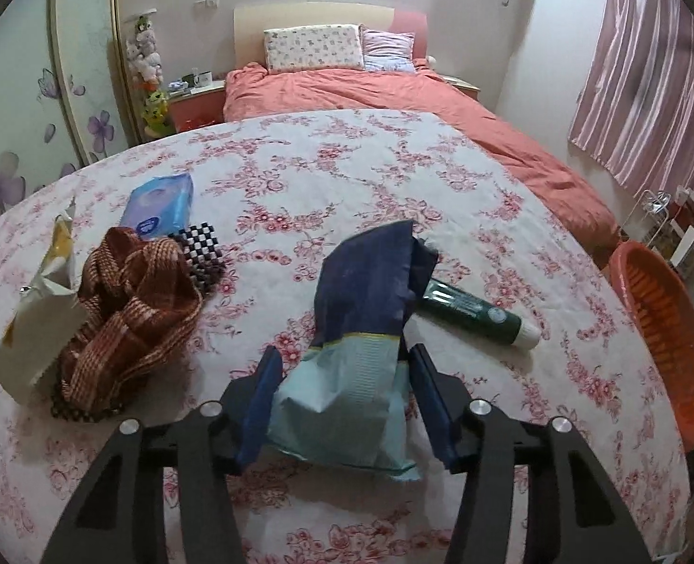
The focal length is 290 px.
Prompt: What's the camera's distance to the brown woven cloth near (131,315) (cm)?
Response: 8.7 cm.

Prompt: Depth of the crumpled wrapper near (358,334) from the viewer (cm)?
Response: 10.0 cm.

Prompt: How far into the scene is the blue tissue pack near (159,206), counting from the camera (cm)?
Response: 16.0 cm.

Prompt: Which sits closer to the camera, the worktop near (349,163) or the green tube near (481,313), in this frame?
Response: The green tube.

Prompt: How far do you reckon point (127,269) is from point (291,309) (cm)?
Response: 8.4 cm.

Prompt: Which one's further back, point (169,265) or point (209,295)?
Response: Point (209,295).

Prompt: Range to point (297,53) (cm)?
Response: 144.7 cm.

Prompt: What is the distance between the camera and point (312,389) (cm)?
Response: 9.6 cm.

